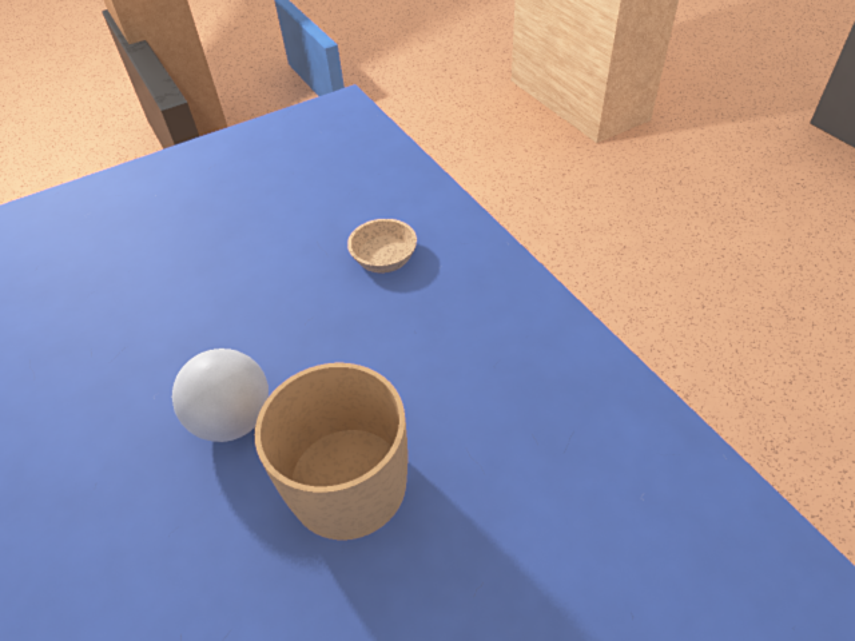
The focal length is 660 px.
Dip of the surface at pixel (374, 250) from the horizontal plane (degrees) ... 0
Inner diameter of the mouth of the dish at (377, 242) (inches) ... 2.2
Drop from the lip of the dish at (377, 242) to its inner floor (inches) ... 0.5
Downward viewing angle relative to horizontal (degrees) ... 49
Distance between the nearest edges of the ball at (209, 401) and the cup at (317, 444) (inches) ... 1.2
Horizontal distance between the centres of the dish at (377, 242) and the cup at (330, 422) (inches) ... 9.2
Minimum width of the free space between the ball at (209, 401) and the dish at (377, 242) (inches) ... 5.6
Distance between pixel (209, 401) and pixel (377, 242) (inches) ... 9.5
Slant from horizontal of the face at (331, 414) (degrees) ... 85
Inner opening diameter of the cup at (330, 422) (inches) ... 3.3
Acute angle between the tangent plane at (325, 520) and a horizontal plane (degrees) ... 86
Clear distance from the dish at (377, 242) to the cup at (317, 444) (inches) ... 6.2
